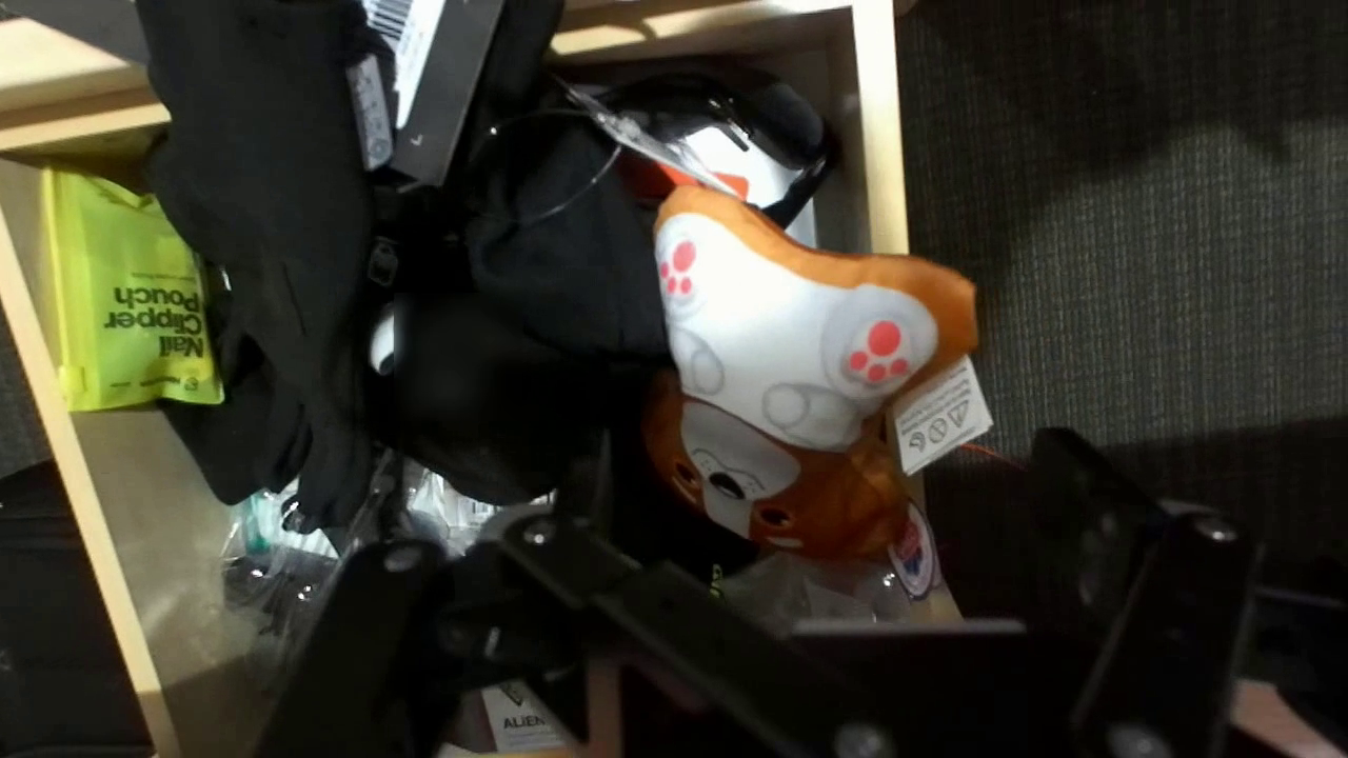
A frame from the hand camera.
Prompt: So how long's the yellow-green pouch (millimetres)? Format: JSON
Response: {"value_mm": 92}

